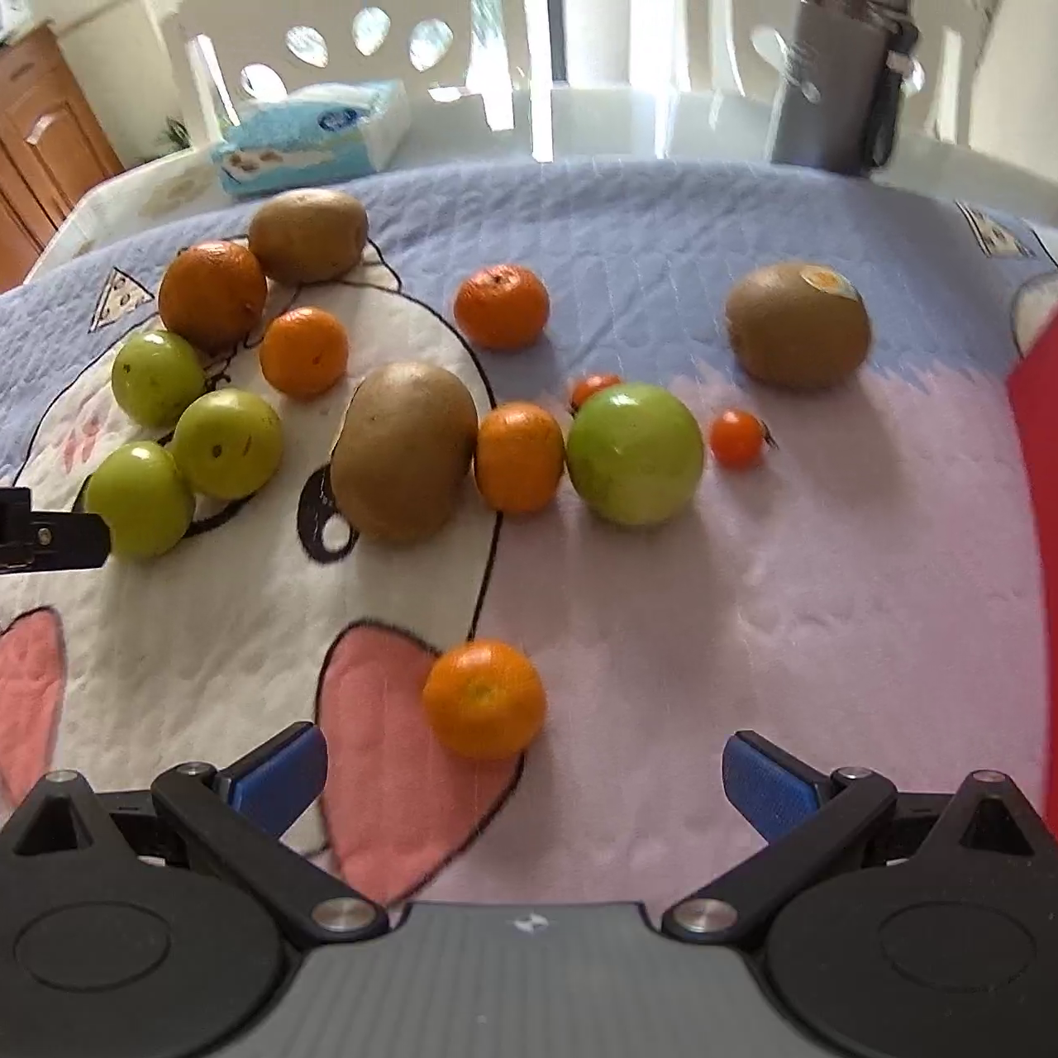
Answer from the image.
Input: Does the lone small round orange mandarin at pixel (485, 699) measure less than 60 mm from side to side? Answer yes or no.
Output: yes
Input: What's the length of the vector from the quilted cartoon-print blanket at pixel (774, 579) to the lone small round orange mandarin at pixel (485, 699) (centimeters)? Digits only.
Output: 11.4
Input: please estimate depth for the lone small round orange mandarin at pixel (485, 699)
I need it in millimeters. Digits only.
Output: 178
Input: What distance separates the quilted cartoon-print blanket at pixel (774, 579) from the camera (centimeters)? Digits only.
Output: 21.3
